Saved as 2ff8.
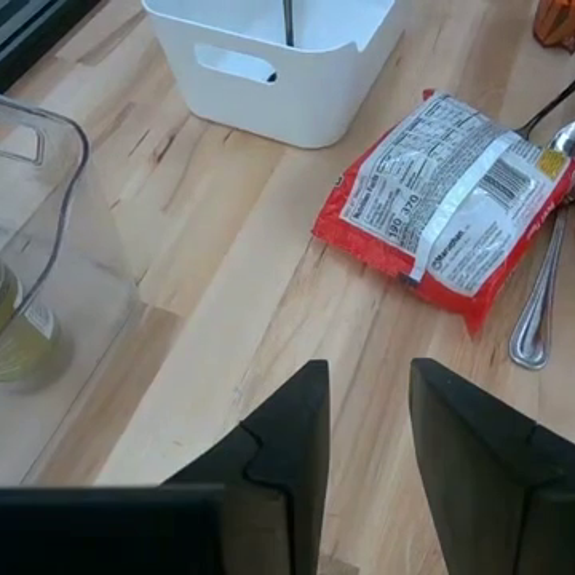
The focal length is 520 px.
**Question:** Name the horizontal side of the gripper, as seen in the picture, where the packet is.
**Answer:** right

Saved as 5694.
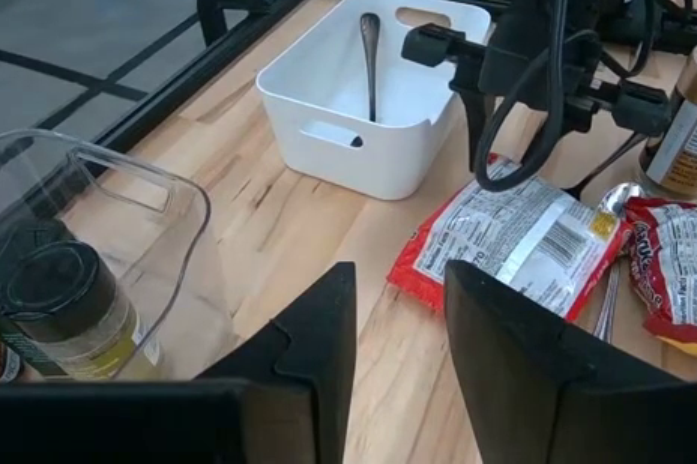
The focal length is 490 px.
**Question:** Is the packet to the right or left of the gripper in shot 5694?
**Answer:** right

